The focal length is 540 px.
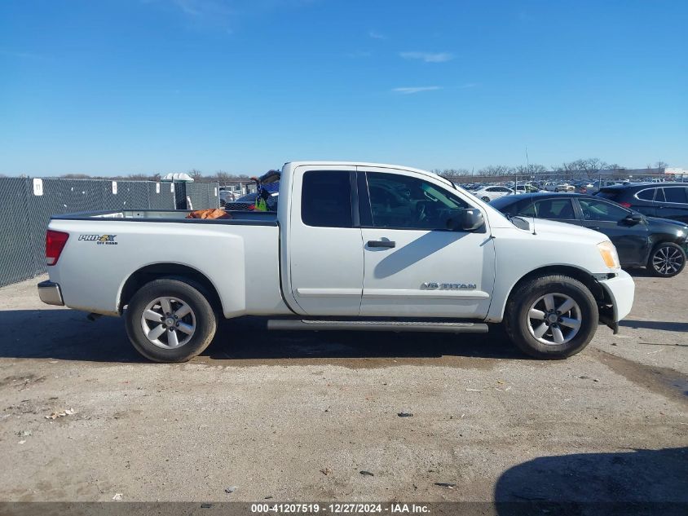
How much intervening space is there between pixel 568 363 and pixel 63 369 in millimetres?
5000

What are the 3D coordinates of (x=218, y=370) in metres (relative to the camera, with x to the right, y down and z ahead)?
(-1.21, 1.09, 5.25)

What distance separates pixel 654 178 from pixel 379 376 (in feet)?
110

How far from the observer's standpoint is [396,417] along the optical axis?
13.9ft

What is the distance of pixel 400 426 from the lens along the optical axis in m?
4.10

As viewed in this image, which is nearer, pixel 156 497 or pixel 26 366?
pixel 156 497

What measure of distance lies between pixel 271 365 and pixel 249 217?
7.09 ft

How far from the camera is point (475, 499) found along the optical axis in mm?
3226

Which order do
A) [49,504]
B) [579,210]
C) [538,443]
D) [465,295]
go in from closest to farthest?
[49,504]
[538,443]
[465,295]
[579,210]

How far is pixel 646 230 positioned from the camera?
1003 cm

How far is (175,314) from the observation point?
533 cm

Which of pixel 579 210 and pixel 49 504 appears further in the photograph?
pixel 579 210

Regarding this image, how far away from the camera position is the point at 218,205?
1081 inches

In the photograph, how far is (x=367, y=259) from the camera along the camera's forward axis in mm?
5219

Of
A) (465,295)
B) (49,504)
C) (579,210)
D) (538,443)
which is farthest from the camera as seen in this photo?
(579,210)

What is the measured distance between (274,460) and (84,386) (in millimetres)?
2237

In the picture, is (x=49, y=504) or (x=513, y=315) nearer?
(x=49, y=504)

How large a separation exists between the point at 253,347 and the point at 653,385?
12.9ft

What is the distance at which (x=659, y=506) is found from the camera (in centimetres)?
314

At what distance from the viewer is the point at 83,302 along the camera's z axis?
5.32m

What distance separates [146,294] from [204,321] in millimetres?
612

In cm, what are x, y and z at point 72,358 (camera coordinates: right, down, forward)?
(-281, 104, 562)

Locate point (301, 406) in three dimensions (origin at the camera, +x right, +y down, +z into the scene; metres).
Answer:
(-0.35, 1.21, 4.44)
